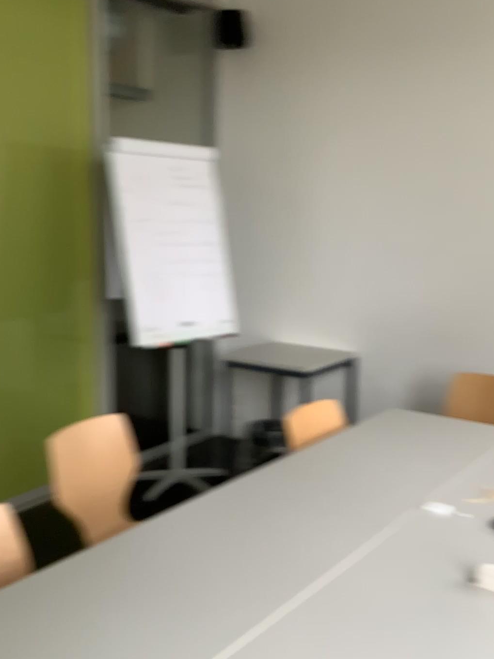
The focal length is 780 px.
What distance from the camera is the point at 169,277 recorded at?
4.11 m

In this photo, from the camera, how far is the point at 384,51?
4544 mm

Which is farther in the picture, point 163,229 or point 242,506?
point 163,229

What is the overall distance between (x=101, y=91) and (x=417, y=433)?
2.62 metres

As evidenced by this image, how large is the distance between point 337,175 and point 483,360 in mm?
1442

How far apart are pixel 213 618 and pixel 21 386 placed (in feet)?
8.83

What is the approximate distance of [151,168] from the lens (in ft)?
13.3

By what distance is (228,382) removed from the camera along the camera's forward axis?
15.1 feet

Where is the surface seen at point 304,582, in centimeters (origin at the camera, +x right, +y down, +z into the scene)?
(14, 61, 188)

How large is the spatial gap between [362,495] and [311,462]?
329 mm

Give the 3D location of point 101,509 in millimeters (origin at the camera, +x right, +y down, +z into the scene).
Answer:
(-523, 647, 2835)

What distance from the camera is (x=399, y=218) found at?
182 inches

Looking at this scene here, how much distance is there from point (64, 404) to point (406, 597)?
2936mm

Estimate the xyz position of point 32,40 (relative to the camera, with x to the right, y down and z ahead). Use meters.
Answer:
(-1.07, -1.44, 3.95)

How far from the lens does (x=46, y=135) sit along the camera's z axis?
13.4ft

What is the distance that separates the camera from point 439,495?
2.46 meters

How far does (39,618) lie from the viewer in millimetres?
1715

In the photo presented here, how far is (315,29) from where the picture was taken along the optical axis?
4.80 metres

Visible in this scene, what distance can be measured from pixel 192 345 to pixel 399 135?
5.70 feet
